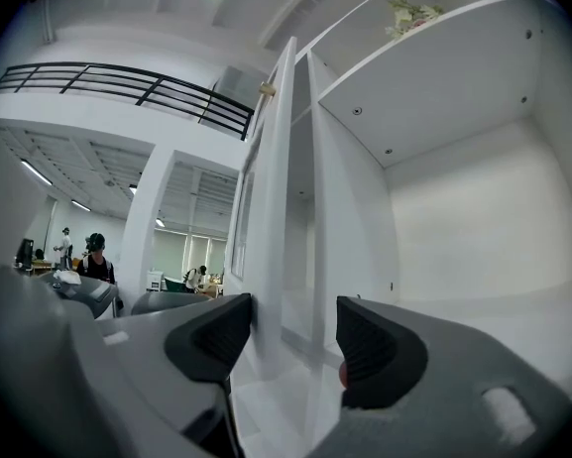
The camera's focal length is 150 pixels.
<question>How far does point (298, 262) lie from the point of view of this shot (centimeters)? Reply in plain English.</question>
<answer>Seen from the camera, point (298, 262) lies at a depth of 46.2 centimeters.</answer>
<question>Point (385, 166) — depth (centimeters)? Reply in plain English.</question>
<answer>From the lens, point (385, 166) is about 29.0 centimeters away.</answer>
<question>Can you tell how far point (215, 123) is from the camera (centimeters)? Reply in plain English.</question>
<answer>The depth of point (215, 123) is 167.0 centimeters.</answer>
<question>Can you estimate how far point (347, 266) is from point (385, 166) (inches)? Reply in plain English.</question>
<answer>Measured point to point, point (385, 166) and point (347, 266) are 11.3 inches apart.</answer>
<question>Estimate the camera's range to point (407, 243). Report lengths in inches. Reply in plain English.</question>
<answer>Point (407, 243) sits 9.7 inches from the camera.</answer>
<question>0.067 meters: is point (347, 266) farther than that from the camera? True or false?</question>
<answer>True</answer>
